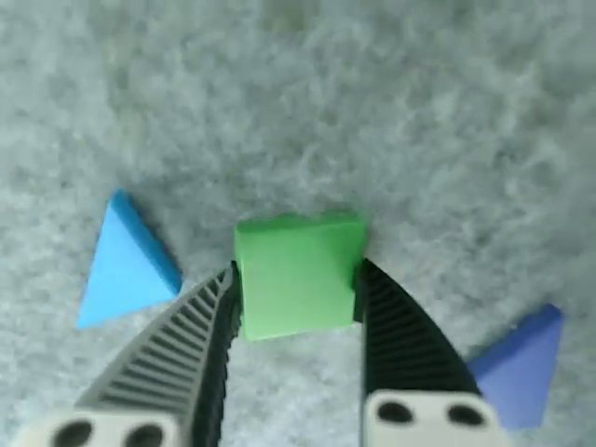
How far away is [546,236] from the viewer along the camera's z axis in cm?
12.0

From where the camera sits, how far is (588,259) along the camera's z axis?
0.409ft

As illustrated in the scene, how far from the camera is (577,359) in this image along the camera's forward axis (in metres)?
0.144

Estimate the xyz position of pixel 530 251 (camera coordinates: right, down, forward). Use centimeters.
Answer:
(6.8, 0.8, 12.2)

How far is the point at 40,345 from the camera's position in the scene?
12.7cm

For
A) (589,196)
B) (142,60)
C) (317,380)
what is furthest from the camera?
(317,380)

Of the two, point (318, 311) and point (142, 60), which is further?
point (318, 311)

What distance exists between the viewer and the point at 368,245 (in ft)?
0.390

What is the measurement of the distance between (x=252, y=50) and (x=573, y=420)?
6.85 inches

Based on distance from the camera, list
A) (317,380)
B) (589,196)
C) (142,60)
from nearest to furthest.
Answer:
(142,60)
(589,196)
(317,380)

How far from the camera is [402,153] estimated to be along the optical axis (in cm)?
10.6

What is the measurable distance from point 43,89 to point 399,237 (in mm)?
95

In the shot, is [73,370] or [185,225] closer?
[185,225]

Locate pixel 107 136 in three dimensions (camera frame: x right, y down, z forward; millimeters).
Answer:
(-45, -21, 100)

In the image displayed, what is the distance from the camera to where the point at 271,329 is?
0.126m

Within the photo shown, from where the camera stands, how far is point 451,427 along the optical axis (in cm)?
7.1

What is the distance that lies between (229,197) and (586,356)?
132 mm

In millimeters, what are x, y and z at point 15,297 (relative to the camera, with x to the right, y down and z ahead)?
(-79, 21, 119)

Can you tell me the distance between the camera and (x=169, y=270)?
4.72 inches

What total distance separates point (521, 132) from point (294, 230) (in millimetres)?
62

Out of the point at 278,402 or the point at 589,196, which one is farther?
the point at 278,402

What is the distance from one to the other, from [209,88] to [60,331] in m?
0.086
